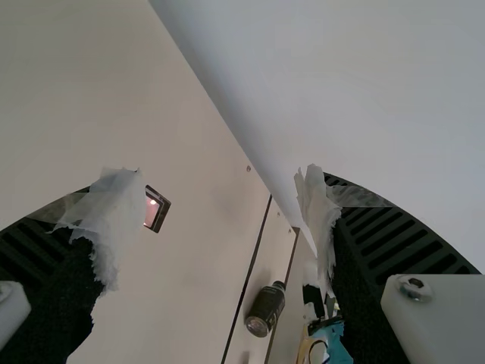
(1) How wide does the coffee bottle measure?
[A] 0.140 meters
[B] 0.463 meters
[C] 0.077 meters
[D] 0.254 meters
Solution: C
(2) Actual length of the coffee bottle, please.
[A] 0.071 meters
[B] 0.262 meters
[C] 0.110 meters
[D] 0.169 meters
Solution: D
